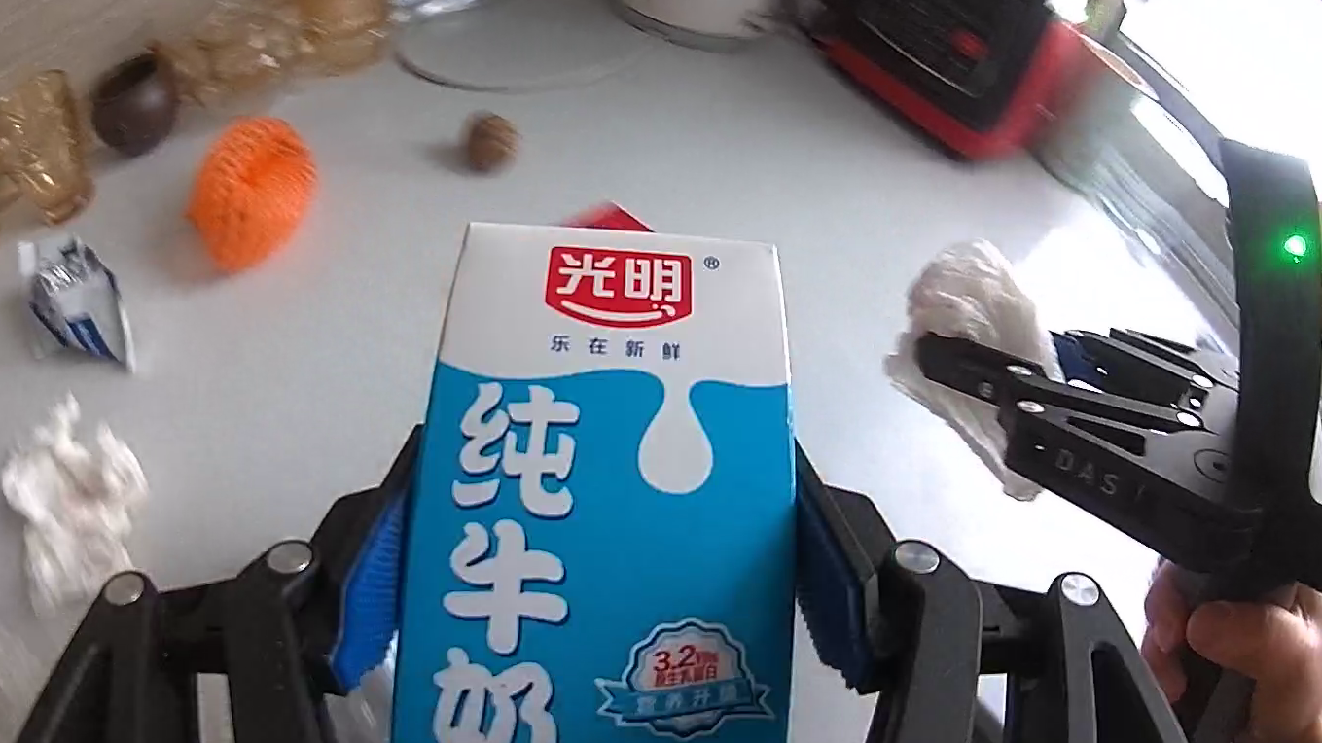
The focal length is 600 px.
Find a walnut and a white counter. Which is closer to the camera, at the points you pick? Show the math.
Walnut: pixel (493, 142), depth ~ 33.7 cm
White counter: pixel (804, 171), depth ~ 39.2 cm
Compare the depths: 33.7 < 39.2
Answer: walnut
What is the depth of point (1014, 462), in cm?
12.8
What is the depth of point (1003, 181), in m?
0.437
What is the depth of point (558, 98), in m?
0.409
